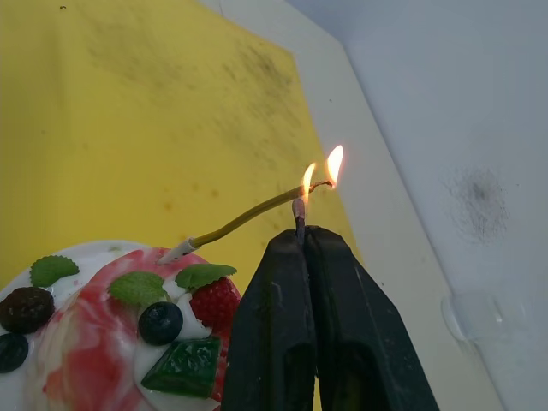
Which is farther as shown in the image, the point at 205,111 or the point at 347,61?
the point at 347,61

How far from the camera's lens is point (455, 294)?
20.58 inches

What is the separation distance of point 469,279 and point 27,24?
602mm

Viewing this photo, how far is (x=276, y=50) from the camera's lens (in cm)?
47.3

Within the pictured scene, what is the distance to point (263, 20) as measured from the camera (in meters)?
0.503

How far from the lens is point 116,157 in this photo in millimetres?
227

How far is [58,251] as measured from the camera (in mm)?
165

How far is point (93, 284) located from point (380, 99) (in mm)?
636

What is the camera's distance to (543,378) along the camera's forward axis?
446mm

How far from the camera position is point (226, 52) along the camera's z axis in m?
0.384

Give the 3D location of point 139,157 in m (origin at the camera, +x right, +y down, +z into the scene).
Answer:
(-0.095, -0.036, 0.241)

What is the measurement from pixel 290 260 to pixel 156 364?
0.237 ft

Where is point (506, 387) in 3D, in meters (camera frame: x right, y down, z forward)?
(0.335, 0.257, 0.470)

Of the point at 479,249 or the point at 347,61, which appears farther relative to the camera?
the point at 347,61

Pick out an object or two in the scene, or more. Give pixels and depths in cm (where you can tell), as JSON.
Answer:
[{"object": "cake", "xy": [104, 325], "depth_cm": 12.0}, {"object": "thin candle", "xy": [248, 216]}, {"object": "burning match", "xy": [299, 208], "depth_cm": 10.2}]

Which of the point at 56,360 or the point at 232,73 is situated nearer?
the point at 56,360

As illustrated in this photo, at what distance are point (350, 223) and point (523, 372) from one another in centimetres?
33.5

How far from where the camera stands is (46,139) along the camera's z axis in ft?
0.656
